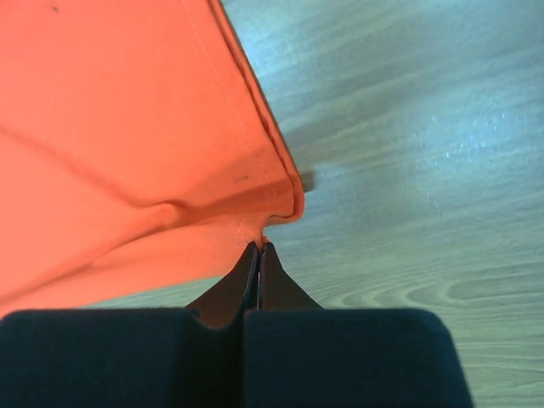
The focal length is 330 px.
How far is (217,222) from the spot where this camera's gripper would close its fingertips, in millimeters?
77

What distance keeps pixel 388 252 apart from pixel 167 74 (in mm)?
166

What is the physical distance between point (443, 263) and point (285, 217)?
0.10 metres

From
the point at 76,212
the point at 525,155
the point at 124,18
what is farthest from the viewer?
the point at 76,212

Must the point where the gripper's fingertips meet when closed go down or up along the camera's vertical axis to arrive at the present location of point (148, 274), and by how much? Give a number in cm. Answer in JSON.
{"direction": "down", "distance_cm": 3.5}

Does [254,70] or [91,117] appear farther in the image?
[91,117]

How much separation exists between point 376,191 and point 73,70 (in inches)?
7.69

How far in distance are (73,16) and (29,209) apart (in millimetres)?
161

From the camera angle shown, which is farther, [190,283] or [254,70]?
[190,283]

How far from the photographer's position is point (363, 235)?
0.657 ft

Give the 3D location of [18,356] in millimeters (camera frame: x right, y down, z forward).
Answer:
(-25, 14, 32)

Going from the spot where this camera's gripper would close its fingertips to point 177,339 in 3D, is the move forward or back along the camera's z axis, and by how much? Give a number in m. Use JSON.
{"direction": "back", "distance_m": 0.113}

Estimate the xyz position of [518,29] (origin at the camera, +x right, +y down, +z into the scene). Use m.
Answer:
(0.101, -0.073, 0.136)

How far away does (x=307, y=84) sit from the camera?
169mm

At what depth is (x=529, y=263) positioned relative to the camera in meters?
0.18

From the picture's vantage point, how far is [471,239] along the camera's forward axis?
183 millimetres

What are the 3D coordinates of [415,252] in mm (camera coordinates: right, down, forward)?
(83, 28, 196)

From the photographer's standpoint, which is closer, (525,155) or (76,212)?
(525,155)

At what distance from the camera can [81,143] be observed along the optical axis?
0.734 ft

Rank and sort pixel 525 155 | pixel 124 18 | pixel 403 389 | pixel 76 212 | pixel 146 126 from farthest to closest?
pixel 76 212
pixel 146 126
pixel 124 18
pixel 525 155
pixel 403 389

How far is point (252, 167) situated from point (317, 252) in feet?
0.23

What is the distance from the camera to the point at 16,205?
0.27 metres

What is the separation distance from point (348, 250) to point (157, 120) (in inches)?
5.56

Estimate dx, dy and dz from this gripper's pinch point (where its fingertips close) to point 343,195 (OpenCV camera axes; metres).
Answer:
(0.046, -0.025, 0.043)

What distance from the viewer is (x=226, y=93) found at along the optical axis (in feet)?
0.60

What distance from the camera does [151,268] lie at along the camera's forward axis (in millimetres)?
259

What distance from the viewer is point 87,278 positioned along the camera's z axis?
0.29 meters
